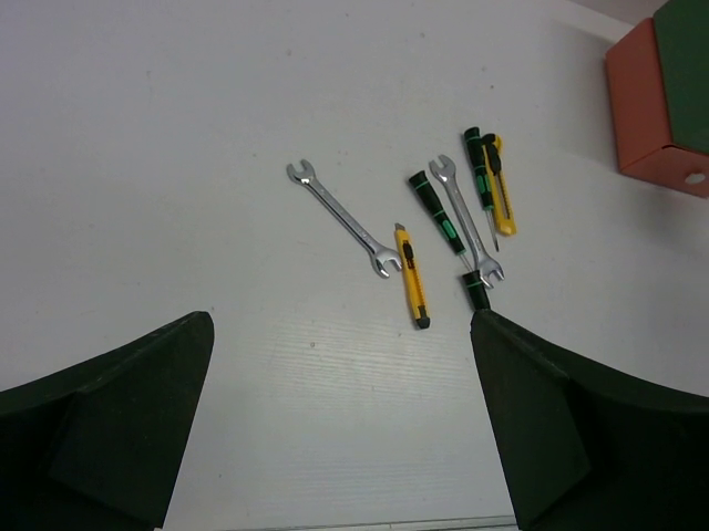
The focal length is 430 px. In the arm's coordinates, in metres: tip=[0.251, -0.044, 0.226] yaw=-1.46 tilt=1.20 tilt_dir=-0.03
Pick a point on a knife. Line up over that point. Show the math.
Knife: at (411, 277)
Where the gripper would land: (261, 367)
Offset right in the picture ≈ 0.139 m
Offset up in the picture ≈ 0.089 m
Picture right, in the arm's axes = (cos(yaw), sin(yaw)) = (cos(-1.46), sin(-1.46)) = (0.111, -0.994)
Picture up, in the arm's axes = (-sin(yaw), cos(yaw)) = (0.994, 0.111)
Move = offset right × picture right + offset up × picture up = 0.139 × (0.111, -0.994) + 0.089 × (0.994, 0.111) = (0.104, -0.128) m
Goal = tip + move = (0.251, -0.044) + (0.104, -0.128) = (0.355, -0.172) m
Length of the move = √(0.104² + (-0.128)²) = 0.165 m
Lined up already (within 0.02 m)? 0.165 ≥ 0.02, so no
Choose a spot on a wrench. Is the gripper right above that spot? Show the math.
Wrench: at (343, 219)
Where the gripper would land: (261, 367)
Offset right in the picture ≈ 0.070 m
Offset up in the picture ≈ 0.139 m
Picture right, in the arm's axes = (cos(yaw), sin(yaw)) = (cos(-1.46), sin(-1.46)) = (0.111, -0.994)
Picture up, in the arm's axes = (-sin(yaw), cos(yaw)) = (0.994, 0.111)
Move = offset right × picture right + offset up × picture up = 0.070 × (0.111, -0.994) + 0.139 × (0.994, 0.111) = (0.146, -0.054) m
Goal = tip + move = (0.251, -0.044) + (0.146, -0.054) = (0.397, -0.098) m
Length of the move = √(0.146² + (-0.054)²) = 0.156 m
Lined up (within 0.02 m)? 0.156 ≥ 0.02, so no
